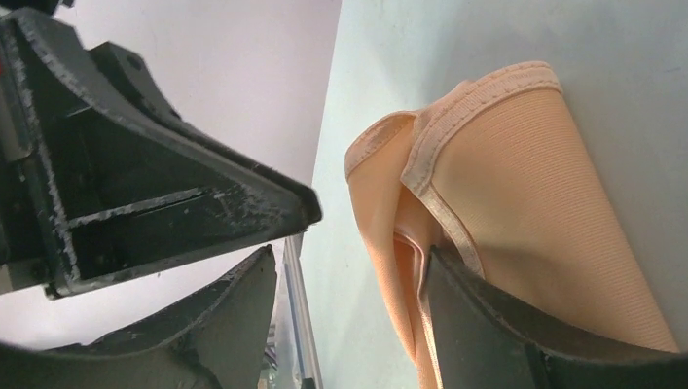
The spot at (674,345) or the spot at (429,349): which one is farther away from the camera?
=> spot at (429,349)
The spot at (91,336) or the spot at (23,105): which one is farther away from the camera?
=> spot at (91,336)
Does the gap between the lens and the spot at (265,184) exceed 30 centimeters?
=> no
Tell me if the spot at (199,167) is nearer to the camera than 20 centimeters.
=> yes
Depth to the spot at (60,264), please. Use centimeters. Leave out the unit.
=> 14.0
